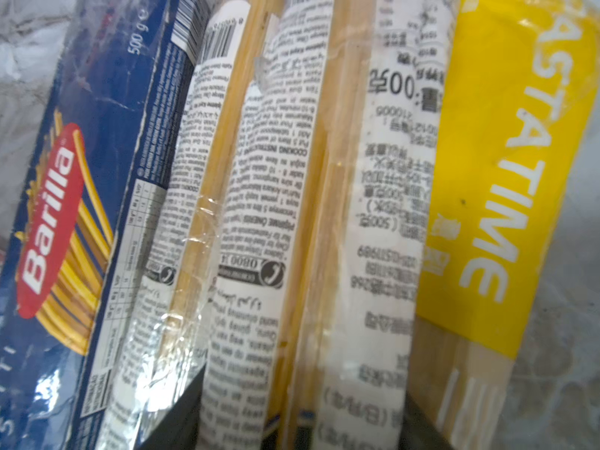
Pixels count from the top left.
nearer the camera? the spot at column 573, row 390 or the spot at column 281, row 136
Checking the spot at column 573, row 390 against the spot at column 281, row 136, the one with less depth is the spot at column 281, row 136.
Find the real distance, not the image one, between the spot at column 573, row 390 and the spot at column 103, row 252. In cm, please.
The spot at column 573, row 390 and the spot at column 103, row 252 are 20.9 cm apart.
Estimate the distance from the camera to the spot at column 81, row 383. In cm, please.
The spot at column 81, row 383 is at a depth of 10.4 cm.
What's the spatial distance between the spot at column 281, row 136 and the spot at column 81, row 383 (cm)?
From the spot at column 281, row 136 to the spot at column 81, row 383 it is 12.5 cm.
